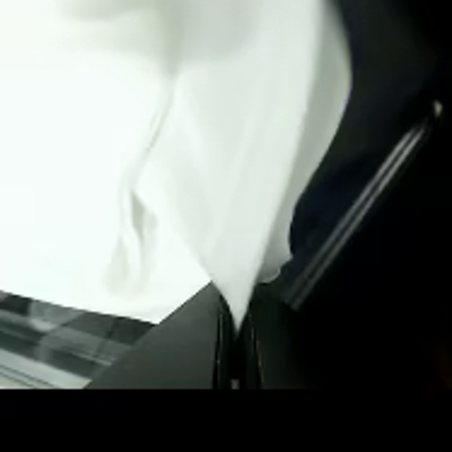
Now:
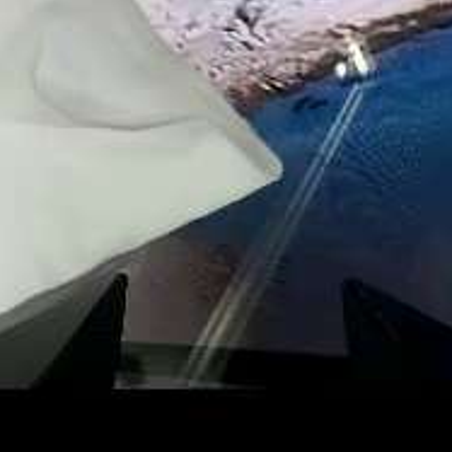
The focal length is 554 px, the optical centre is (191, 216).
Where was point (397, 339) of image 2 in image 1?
on the gripper
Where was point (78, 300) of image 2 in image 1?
on the gripper
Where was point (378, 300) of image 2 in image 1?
on the gripper
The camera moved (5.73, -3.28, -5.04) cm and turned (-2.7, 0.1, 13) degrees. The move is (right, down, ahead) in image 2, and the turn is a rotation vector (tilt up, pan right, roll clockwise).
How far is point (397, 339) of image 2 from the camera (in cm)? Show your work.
In image 1: it moves with the camera, so can't triangulate
Depth ≈ 13.9 cm
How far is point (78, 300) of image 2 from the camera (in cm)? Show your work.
In image 1: it moves with the camera, so can't triangulate
Depth ≈ 15.3 cm
